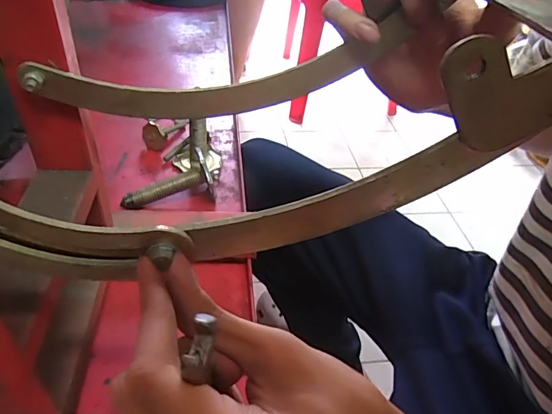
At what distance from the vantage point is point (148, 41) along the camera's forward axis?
2.371 feet

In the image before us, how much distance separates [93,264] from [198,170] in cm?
26.6

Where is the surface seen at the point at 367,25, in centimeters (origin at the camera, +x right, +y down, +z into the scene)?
(5.1, -10.2, 23.6)

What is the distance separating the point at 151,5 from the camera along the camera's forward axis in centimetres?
85.8

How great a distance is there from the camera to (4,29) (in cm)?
22.2

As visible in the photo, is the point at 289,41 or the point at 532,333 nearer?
the point at 532,333

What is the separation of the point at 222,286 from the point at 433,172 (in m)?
0.238

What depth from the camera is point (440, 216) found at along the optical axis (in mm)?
1243

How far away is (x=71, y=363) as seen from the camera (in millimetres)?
278

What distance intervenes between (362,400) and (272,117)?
135.4 cm

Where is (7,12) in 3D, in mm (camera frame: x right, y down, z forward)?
(-148, -107, 217)

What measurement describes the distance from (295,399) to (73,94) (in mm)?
210

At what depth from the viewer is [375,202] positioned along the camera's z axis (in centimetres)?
17.0

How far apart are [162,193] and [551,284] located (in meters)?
0.352

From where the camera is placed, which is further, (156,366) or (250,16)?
(250,16)

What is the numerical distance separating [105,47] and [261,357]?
682mm

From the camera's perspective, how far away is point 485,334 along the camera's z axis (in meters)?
0.434

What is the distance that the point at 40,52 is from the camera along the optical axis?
0.233 m

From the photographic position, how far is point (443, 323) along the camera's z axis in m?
0.447

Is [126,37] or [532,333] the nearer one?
[532,333]

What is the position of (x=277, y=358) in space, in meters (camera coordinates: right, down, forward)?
(0.000, 0.058, 0.167)

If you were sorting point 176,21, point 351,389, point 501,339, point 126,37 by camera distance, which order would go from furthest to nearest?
point 176,21
point 126,37
point 501,339
point 351,389

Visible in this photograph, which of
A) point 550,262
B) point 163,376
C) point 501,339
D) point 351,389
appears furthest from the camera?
point 501,339
